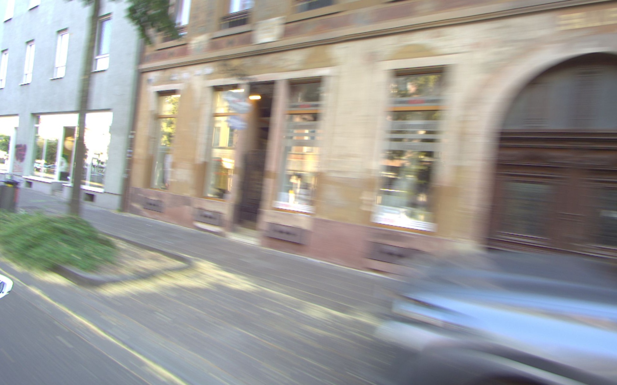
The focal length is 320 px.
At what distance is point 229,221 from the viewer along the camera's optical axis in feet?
26.0

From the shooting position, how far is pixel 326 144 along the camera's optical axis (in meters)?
6.68

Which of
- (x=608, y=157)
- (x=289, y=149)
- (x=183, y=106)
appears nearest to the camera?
(x=608, y=157)

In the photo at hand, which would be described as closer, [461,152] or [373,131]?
[461,152]

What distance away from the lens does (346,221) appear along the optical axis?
637 cm

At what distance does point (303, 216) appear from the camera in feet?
22.4

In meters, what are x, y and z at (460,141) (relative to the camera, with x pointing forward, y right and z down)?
(5.41, 2.57, -0.98)

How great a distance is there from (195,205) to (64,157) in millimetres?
12299

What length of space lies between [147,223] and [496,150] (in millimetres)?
8682

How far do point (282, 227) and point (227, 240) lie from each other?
1652 mm

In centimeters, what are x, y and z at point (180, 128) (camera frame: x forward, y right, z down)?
(911, -371, -202)

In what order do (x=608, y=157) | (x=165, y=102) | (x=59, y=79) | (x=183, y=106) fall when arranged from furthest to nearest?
(x=59, y=79), (x=165, y=102), (x=183, y=106), (x=608, y=157)

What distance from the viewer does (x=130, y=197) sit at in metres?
10.2

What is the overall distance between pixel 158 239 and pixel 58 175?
9.24 m

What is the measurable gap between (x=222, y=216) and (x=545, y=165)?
6.71 m

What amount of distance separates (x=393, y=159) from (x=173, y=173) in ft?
25.0

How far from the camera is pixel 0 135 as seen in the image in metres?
17.3

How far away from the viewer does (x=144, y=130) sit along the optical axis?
32.9ft

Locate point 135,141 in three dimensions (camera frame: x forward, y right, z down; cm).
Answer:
(1026, -564, -188)

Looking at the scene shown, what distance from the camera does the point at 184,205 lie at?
28.9ft

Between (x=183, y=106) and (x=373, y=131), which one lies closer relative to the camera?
(x=373, y=131)

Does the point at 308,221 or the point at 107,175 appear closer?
the point at 308,221

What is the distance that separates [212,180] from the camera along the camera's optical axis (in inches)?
354
